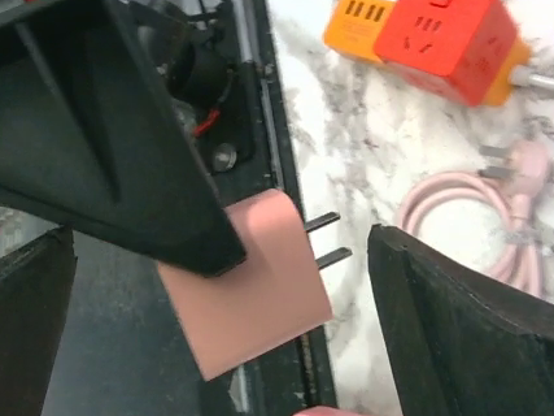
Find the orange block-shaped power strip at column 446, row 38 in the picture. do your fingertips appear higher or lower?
lower
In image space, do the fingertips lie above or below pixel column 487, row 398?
above
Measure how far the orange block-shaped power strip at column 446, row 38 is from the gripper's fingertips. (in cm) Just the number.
22
